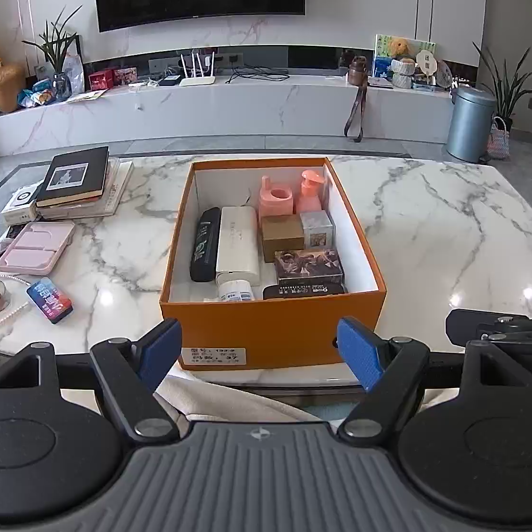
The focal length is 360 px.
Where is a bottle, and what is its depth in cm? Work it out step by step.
Position in the image: (309, 201)
Edges: (308, 211), (313, 170)
Apparent span = sqrt((313 - 308)^2 + (211 - 170)^2) = 41 px
True span: about 6.4 cm
Depth = focal length * true span / apparent span = 360 * 6.4 / 41 = 56.2 cm
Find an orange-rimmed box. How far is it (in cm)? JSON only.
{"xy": [261, 333], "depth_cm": 33.8}
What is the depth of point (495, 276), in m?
0.48
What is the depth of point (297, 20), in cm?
174.5
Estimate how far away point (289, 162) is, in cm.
53.9
